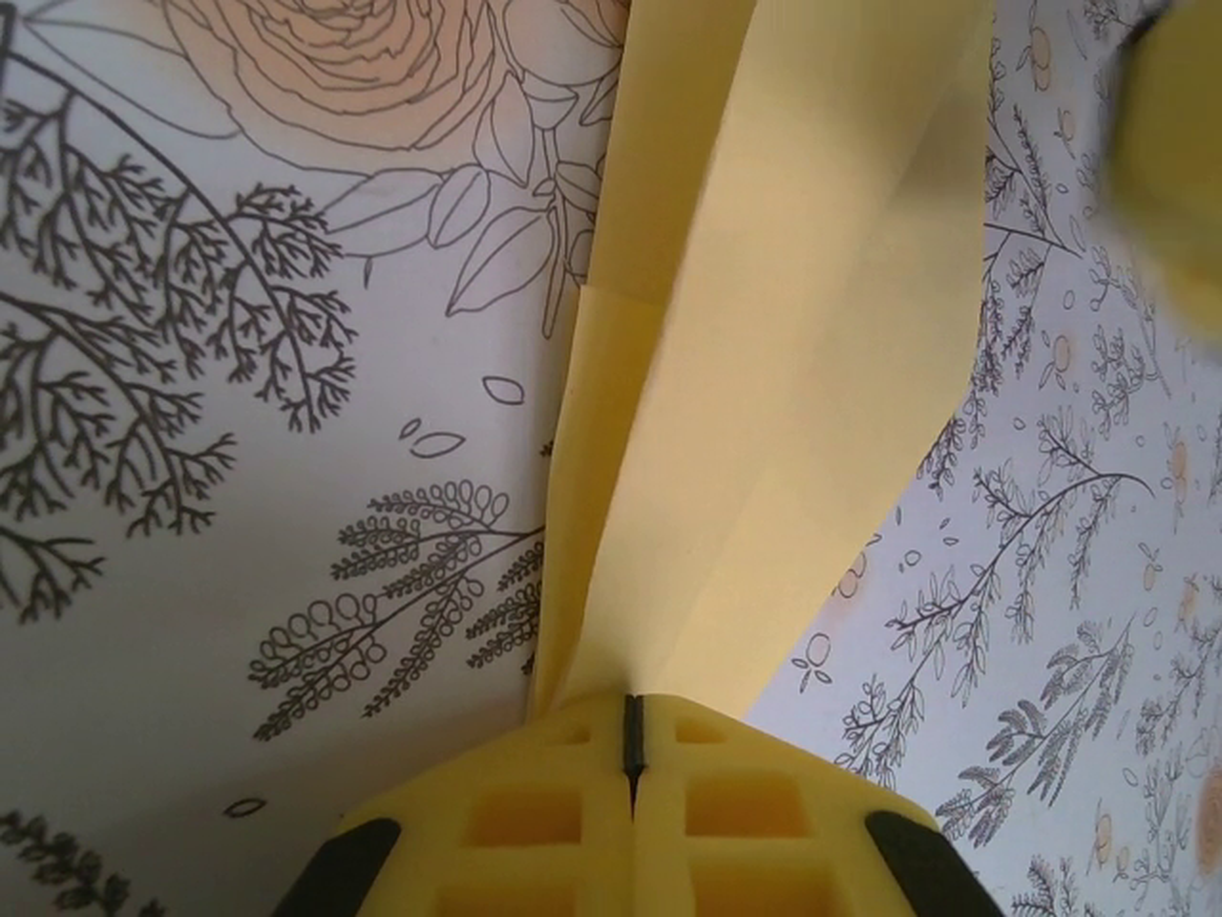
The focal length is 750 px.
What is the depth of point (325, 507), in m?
0.074
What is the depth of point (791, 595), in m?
0.116
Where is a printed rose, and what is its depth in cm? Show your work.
Position in the image: (367, 86)
Endpoints: (209, 86), (499, 86)
Span in pixels = 499 - 209 = 290 px
Real span ≈ 3.0 cm
Distance = focal length · real span / span in pixels = 750 · 3.0 / 290 = 7.8 cm
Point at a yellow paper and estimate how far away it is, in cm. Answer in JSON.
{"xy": [812, 352], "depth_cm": 11.1}
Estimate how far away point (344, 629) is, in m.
0.075
